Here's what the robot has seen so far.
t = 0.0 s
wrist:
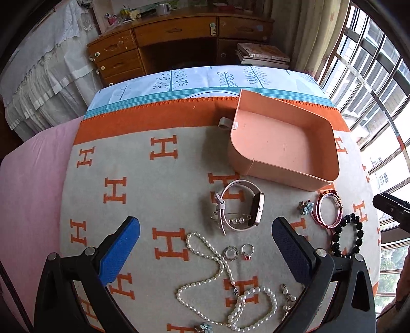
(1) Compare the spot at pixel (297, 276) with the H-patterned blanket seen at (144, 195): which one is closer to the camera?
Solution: the spot at pixel (297, 276)
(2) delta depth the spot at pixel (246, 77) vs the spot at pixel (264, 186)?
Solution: 0.106 meters
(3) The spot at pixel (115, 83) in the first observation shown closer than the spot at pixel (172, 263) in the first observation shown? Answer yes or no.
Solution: no
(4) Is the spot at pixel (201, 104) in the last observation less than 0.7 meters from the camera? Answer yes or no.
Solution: yes
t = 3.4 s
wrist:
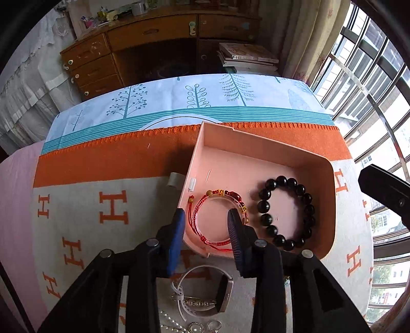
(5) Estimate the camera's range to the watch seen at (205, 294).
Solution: 0.140 meters
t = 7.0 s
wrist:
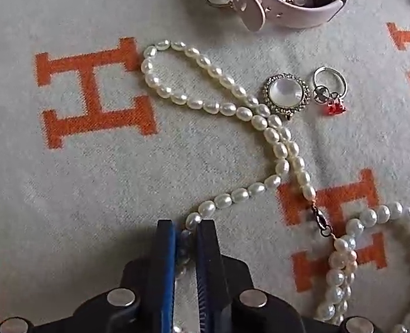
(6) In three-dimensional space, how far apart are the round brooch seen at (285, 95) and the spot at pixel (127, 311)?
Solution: 0.104 meters
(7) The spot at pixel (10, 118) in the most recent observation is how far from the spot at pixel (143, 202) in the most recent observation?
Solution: 0.068 meters
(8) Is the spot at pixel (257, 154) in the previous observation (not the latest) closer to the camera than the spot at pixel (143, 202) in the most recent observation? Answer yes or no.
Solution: no
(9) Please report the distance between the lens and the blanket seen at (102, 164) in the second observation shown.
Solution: 0.199 meters
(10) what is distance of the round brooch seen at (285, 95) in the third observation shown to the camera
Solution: 0.138 meters
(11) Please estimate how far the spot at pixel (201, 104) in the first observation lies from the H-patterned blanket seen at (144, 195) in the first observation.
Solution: 0.194 meters
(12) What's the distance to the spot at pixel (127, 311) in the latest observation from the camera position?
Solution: 0.076 meters
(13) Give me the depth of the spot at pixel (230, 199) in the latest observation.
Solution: 0.132 meters
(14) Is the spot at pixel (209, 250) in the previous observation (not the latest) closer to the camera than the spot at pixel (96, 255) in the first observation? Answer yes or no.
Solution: no
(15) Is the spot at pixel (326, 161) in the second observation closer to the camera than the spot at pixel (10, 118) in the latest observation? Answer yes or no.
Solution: no
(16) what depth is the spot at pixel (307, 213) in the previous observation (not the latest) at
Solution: 0.167 meters
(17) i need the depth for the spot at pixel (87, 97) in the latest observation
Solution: 0.133 meters
